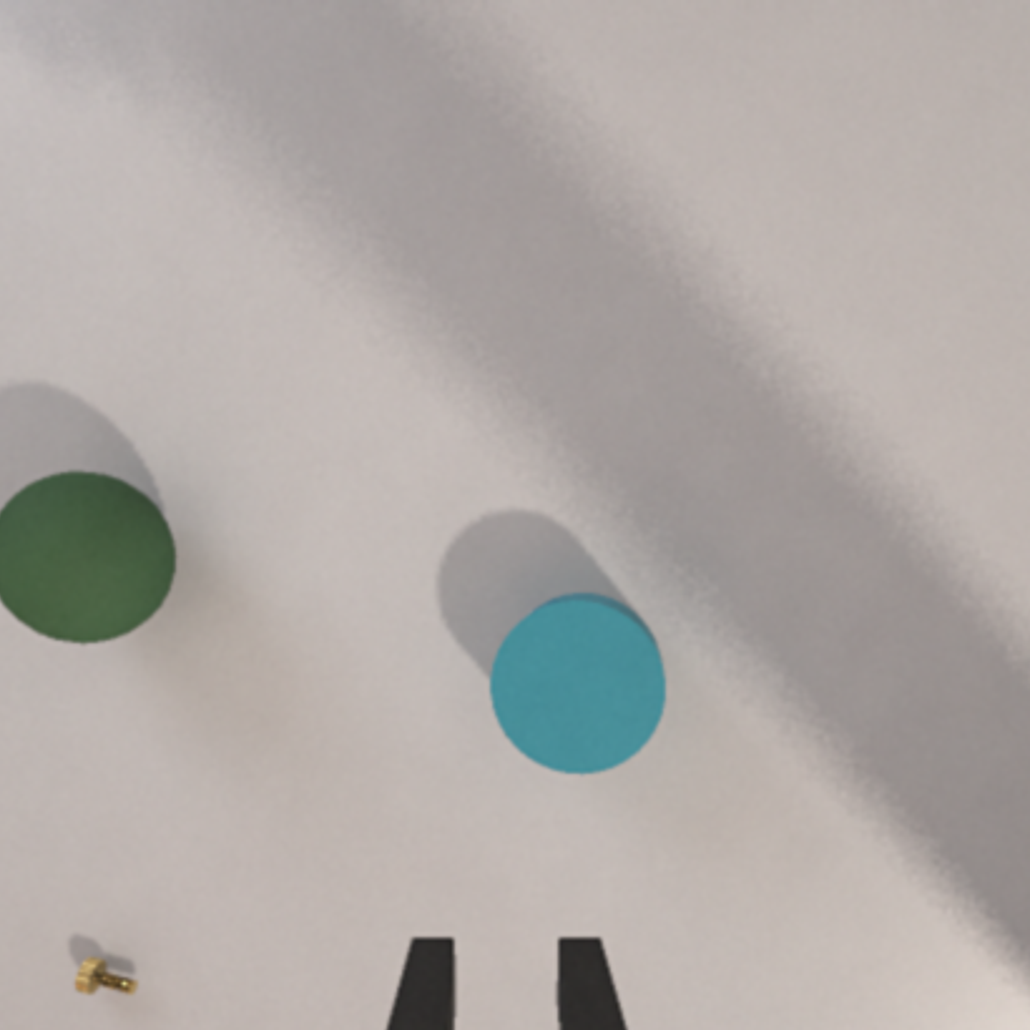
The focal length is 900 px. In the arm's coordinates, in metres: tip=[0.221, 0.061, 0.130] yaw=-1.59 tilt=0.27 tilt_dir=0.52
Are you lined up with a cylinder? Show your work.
Cylinder: at (579, 684)
Spot straight below the gripper: (589, 682)
Error right in the image ~ -0.003 m
Error up in the image ~ -0.001 m
Image right, in the arm's axes = (cos(yaw), sin(yaw)) = (cos(-1.59), sin(-1.59)) = (-0.019, -1.000)
Image up, in the arm's axes = (-sin(yaw), cos(yaw)) = (1.000, -0.019)
Move = error right * image right + error up * image up = -0.003 * (-0.019, -1.000) + (-0.001) * (1.000, -0.019) = (-0.001, 0.003) m
New position = tip + move = (0.221, 0.061) + (-0.001, 0.003) = (0.220, 0.064) m
Distance to move = sqrt((-0.001)**2 + 0.003**2) = 0.003 m
Lined up (within 0.02 m)? 0.003 < 0.02, so yes
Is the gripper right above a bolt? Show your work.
Bolt: at (101, 978)
Spot straight below the gripper: (589, 682)
Error right in the image ~ -0.206 m
Error up in the image ~ -0.136 m
Image right, in the arm's axes = (cos(yaw), sin(yaw)) = (cos(-1.59), sin(-1.59)) = (-0.019, -1.000)
Image up, in the arm's axes = (-sin(yaw), cos(yaw)) = (1.000, -0.019)
Move = error right * image right + error up * image up = -0.206 * (-0.019, -1.000) + (-0.136) * (1.000, -0.019) = (-0.132, 0.209) m
New position = tip + move = (0.221, 0.061) + (-0.132, 0.209) = (0.089, 0.270) m
Distance to move = sqrt((-0.132)**2 + 0.209**2) = 0.247 m
Lined up (within 0.02 m)? 0.247 >= 0.02, so no
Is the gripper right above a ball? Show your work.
Ball: at (81, 556)
Spot straight below the gripper: (589, 682)
Error right in the image ~ -0.174 m
Error up in the image ~ 0.044 m
Image right, in the arm's axes = (cos(yaw), sin(yaw)) = (cos(-1.59), sin(-1.59)) = (-0.019, -1.000)
Image up, in the arm's axes = (-sin(yaw), cos(yaw)) = (1.000, -0.019)
Move = error right * image right + error up * image up = -0.174 * (-0.019, -1.000) + 0.044 * (1.000, -0.019) = (0.047, 0.173) m
New position = tip + move = (0.221, 0.061) + (0.047, 0.173) = (0.268, 0.234) m
Distance to move = sqrt(0.047**2 + 0.173**2) = 0.179 m
Lined up (within 0.02 m)? 0.179 >= 0.02, so no
